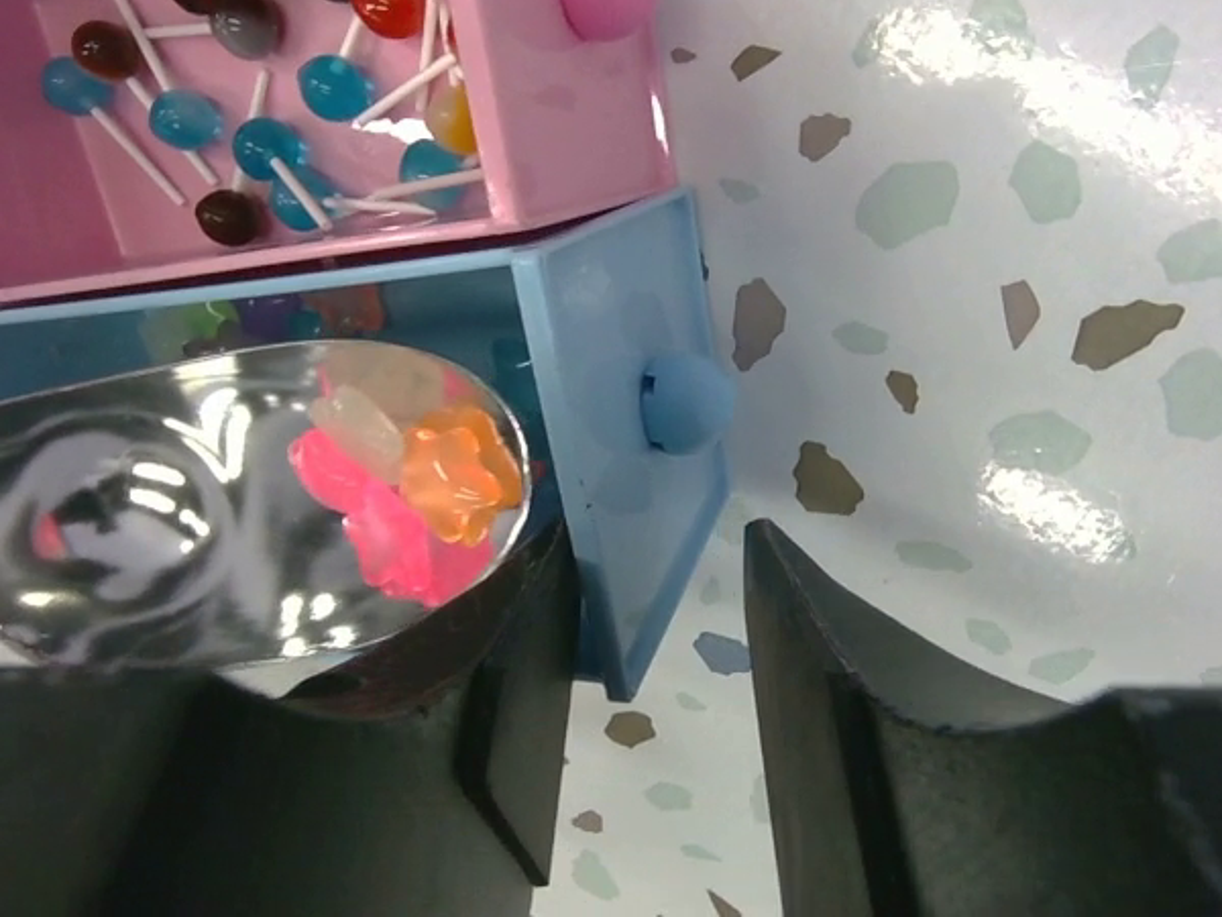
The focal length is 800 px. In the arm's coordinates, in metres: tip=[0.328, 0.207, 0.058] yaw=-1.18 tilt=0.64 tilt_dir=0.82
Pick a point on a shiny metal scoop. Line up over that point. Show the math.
Shiny metal scoop: pixel (165, 538)
Going straight down, the gripper lands at: (660, 536)
Error right in the picture ≈ -0.096 m
Error up in the picture ≈ -0.004 m
Picture right, in the arm's axes = (cos(yaw), sin(yaw)) = (cos(-1.18), sin(-1.18)) = (0.381, -0.925)
Picture up, in the arm's axes = (-sin(yaw), cos(yaw)) = (0.925, 0.381)
Move = error right × picture right + error up × picture up = -0.096 × (0.381, -0.925) + (-0.004) × (0.925, 0.381) = (-0.040, 0.087) m
Target = tip + move = (0.328, 0.207) + (-0.040, 0.087) = (0.288, 0.294) m
Length of the move = √((-0.040)² + 0.087²) = 0.096 m
Lined up already (within 0.02 m)? 0.096 ≥ 0.02, so no
